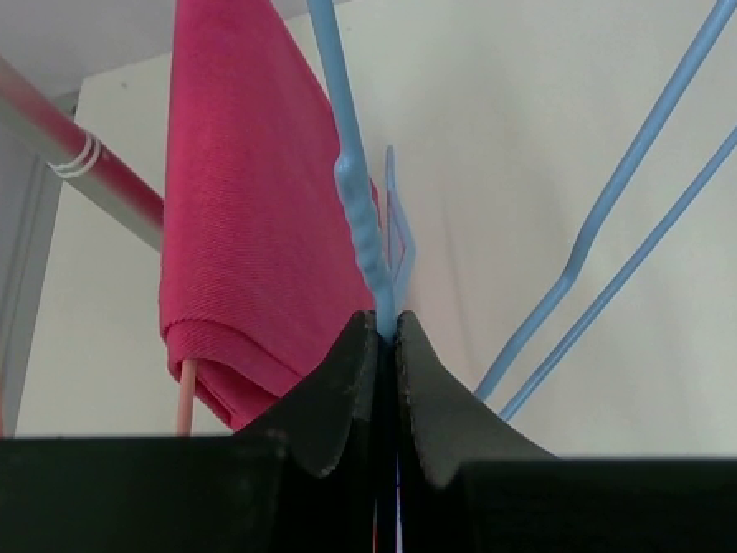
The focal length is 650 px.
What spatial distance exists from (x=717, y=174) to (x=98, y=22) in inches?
23.04

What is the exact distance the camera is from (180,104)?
0.272 metres

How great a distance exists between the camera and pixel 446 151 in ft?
1.725

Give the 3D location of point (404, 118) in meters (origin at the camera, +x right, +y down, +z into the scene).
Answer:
(0.031, -0.137, 0.552)

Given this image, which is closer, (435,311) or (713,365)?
(713,365)

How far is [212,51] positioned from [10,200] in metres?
0.516

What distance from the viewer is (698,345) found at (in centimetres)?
41.1

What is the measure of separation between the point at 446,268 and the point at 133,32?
0.423 m

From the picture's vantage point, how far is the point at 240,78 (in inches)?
11.34

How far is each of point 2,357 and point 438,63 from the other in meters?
0.489

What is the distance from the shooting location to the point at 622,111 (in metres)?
0.489

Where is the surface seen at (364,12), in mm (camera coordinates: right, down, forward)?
(-4, -257, 615)

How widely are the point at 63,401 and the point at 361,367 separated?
520mm

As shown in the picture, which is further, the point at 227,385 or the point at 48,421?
the point at 48,421

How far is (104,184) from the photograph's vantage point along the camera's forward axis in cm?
29.4

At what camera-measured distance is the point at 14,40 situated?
65.7 centimetres

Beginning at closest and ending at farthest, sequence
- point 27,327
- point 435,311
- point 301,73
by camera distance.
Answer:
point 301,73
point 435,311
point 27,327

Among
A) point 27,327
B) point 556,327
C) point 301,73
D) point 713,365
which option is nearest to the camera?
point 301,73

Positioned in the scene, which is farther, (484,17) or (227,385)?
(484,17)

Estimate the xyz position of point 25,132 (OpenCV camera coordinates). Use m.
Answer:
(-0.138, -0.058, 0.258)

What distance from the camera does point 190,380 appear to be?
0.212m

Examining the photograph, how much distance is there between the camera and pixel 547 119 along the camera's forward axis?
507 millimetres

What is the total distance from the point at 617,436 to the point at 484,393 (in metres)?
0.088
